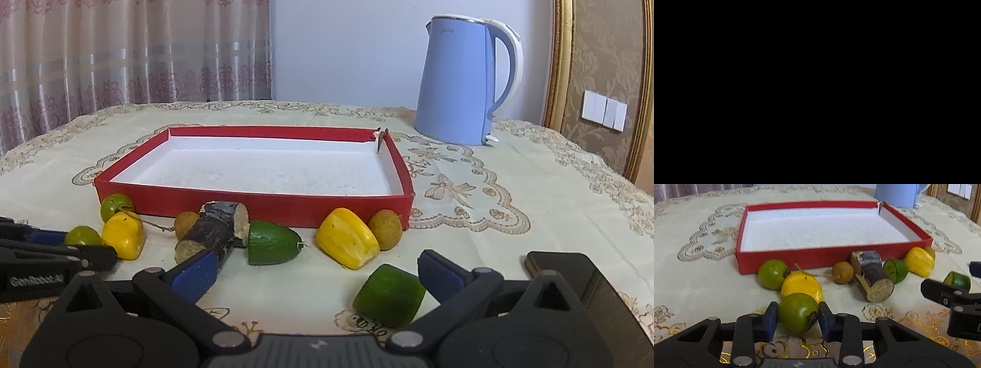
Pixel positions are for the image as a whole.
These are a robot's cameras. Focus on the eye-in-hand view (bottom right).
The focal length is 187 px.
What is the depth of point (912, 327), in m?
0.154
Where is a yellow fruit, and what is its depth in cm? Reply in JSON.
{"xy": [801, 286], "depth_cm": 18.4}
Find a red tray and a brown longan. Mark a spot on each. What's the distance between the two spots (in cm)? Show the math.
Red tray: at (789, 261), depth ≈ 23.1 cm
Brown longan: at (842, 272), depth ≈ 21.1 cm
Difference across the image ≈ 6.3 cm
Depth difference = 23.1 − 21.1 = 2.0 cm
Straight-line distance = √(difference across the image² + depth difference²) = √(6.3² + 2.0²) = 6.6 cm
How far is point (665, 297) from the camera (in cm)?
19.0
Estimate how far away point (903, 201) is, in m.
0.512
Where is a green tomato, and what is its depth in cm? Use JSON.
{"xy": [799, 313], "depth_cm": 13.4}
